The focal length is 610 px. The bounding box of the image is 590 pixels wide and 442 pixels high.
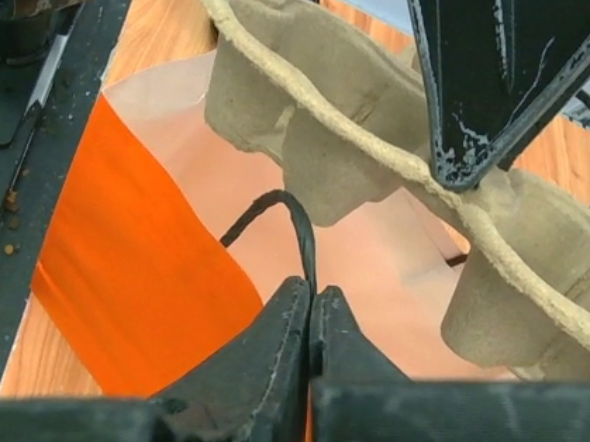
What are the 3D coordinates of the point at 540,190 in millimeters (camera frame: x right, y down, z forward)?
(90, -11, 217)

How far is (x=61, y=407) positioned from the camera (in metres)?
0.04

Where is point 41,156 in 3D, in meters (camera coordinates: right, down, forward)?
(-0.207, -0.053, 0.511)

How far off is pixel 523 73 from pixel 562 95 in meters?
0.01

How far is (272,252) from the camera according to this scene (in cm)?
54.7

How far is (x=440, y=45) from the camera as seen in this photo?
0.17 m

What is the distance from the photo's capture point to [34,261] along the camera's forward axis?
1.557 ft

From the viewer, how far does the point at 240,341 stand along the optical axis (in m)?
0.10

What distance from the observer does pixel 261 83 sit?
7.36 inches

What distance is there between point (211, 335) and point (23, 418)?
0.816 feet

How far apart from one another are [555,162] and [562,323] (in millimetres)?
744

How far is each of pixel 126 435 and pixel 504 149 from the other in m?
0.15

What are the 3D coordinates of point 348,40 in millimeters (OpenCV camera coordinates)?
(20, -65, 217)

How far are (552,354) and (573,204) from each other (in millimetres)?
74

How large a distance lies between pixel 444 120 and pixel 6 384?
37.3cm

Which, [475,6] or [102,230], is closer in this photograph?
[475,6]

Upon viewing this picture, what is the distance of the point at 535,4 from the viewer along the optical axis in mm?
148

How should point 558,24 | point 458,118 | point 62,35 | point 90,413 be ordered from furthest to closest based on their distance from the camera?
point 62,35 → point 458,118 → point 558,24 → point 90,413

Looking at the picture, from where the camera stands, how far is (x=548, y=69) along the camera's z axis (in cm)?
15.3

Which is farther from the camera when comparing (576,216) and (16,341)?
(16,341)

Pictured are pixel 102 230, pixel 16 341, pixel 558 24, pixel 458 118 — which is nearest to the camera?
pixel 558 24

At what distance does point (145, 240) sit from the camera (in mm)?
274

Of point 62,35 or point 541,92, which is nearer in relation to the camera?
point 541,92
